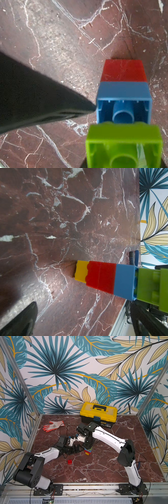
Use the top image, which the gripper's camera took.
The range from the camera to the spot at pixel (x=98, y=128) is 0.077 m.
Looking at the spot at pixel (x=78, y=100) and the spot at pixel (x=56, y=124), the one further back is the spot at pixel (x=56, y=124).
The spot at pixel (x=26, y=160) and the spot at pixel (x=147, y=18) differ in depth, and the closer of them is the spot at pixel (x=147, y=18).
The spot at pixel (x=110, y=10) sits 0.168 m from the camera.
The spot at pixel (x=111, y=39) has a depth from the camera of 0.181 m.
